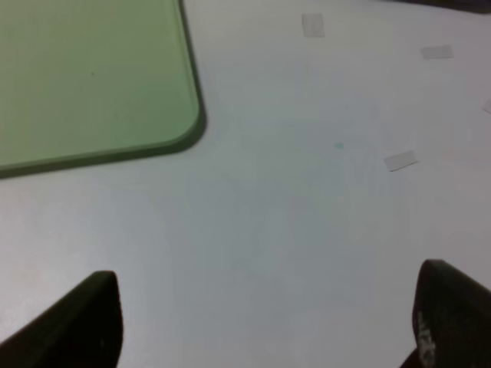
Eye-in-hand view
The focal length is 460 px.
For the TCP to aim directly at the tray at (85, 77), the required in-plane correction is 4.7 in to the left and 0.7 in up.
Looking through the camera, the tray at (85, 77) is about 13.4 in away.
